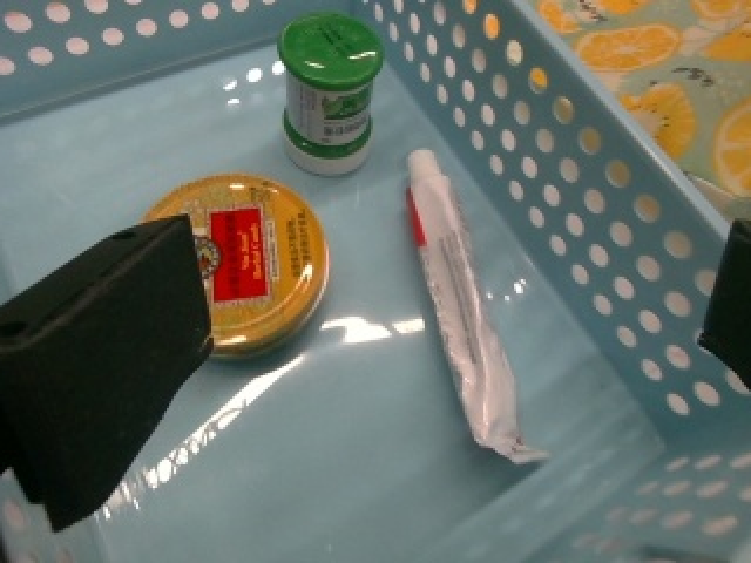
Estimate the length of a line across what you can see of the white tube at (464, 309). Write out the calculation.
Real size ≈ 1.8 cm
Endpoints: (436, 320), (483, 303)
Size in the image = √((483 - 436)² + (320 - 303)²) = 50 px
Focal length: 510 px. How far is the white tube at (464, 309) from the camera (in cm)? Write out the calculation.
Depth = focal length × real size / size in the image = 510 × 1.8 / 50 = 18.4 cm
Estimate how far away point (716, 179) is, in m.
0.199
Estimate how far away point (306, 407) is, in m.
0.188
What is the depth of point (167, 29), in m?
0.234
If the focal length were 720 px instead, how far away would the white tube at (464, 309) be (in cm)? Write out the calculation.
Depth = focal length × real size / size in the image = 720 × 1.8 / 50 = 25.9 cm
